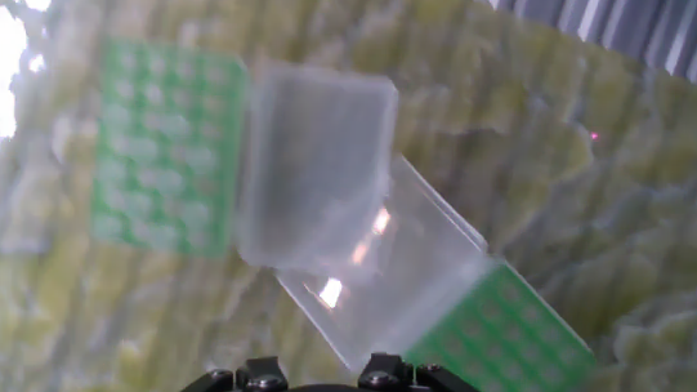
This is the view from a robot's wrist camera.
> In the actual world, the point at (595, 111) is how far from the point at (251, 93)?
Just about 30.5 cm.
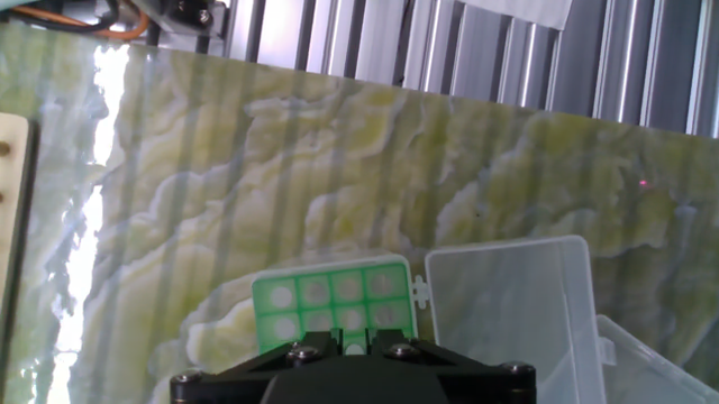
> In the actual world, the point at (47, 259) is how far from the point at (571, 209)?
Just about 41.5 cm.
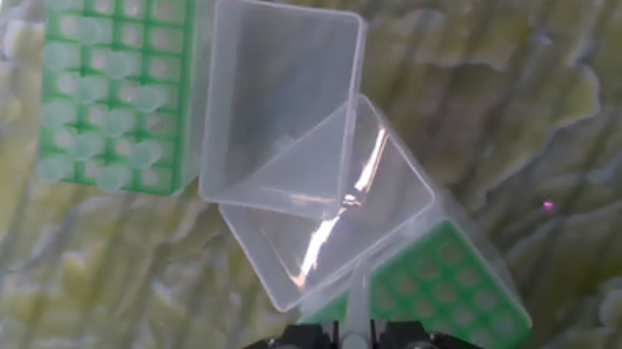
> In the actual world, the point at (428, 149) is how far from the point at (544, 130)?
Just about 8.9 cm.
